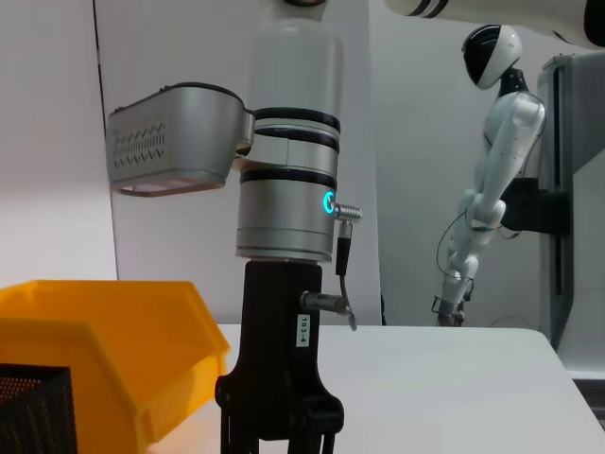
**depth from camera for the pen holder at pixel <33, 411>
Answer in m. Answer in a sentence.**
The estimated depth of the pen holder at pixel <33, 411> from the camera is 0.31 metres.

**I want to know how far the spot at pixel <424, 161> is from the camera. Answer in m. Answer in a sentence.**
The range from the camera to the spot at pixel <424, 161> is 2.40 metres.

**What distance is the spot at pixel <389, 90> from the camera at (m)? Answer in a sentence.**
The distance from the camera to the spot at pixel <389, 90> is 2.39 metres.

